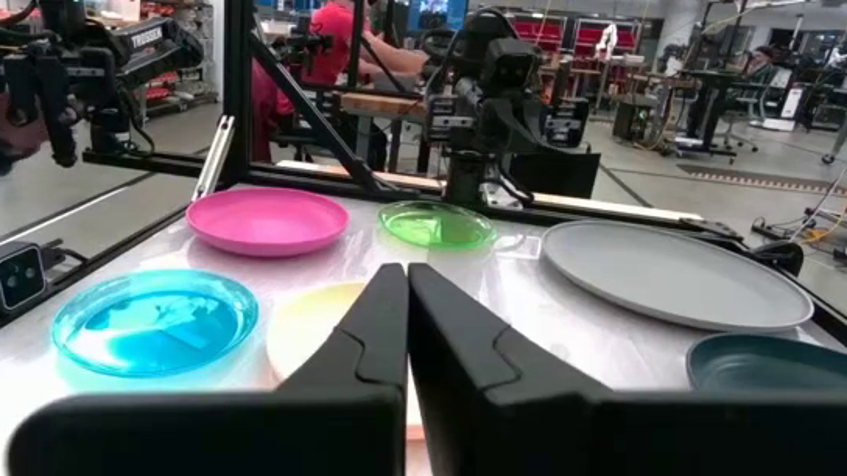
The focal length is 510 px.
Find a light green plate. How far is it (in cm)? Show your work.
Location: (430, 224)
Edge pixels: (381, 219), (494, 231)
Size in the image = sqrt((494 - 381)**2 + (231 - 219)**2) = 114 px
True size ~ 15.1 cm
Depth = focal length * true size / size in the image = 510 * 15.1 / 114 = 67.6 cm
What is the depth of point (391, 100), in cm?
207.0
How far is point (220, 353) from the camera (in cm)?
37.9
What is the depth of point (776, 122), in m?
4.76
